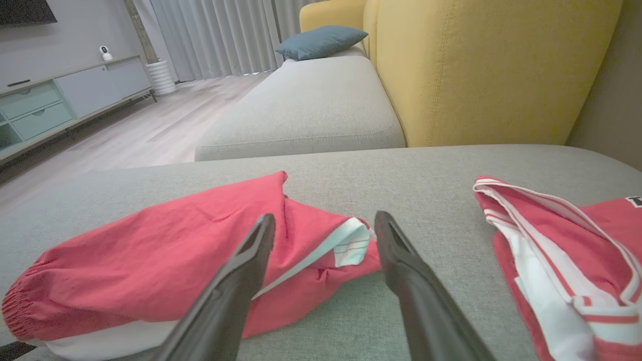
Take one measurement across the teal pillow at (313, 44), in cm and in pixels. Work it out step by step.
Real span: about 54.9 cm
Opposite edges: (280, 54), (362, 31)
Span in the image = sqrt((362 - 280)^2 + (54 - 31)^2) = 85 px
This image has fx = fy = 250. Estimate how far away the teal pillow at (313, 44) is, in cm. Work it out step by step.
Distance from the camera = focal length * real span / span in the image = 250 * 54.9 / 85 = 161.5 cm
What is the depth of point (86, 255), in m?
0.199
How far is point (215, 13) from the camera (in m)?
3.137
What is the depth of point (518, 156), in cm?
36.0
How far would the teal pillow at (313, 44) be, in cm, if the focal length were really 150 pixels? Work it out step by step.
Distance from the camera = focal length * real span / span in the image = 150 * 54.9 / 85 = 96.9 cm
